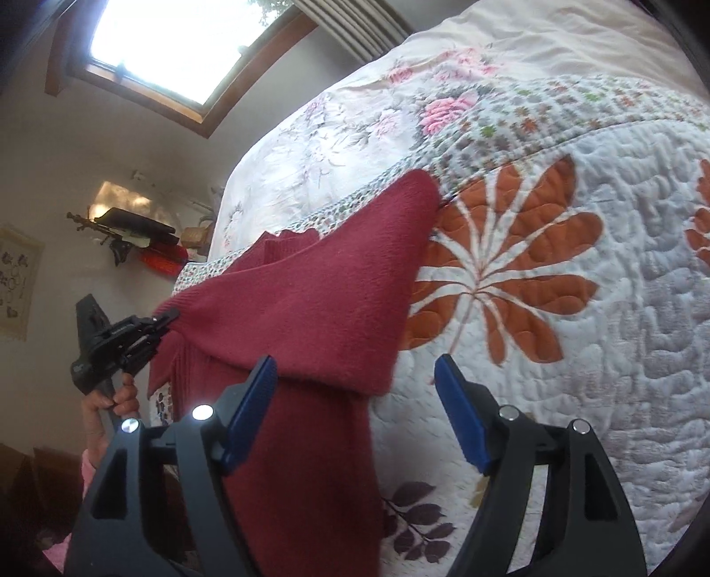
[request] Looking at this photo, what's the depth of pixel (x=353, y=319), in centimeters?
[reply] Measured from the camera, pixel (x=353, y=319) is 16.6 centimeters away.
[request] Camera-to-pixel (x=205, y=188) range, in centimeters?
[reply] In this image, the depth of pixel (x=205, y=188) is roughly 235.3 centimeters.
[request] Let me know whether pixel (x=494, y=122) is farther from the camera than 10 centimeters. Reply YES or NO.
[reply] YES
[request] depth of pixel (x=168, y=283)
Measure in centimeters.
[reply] Along the camera's viewing axis, pixel (x=168, y=283) is 220.8 centimeters out.
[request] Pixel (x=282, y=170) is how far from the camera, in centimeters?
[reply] As far as I can tell, pixel (x=282, y=170) is 92.2 centimeters from the camera.
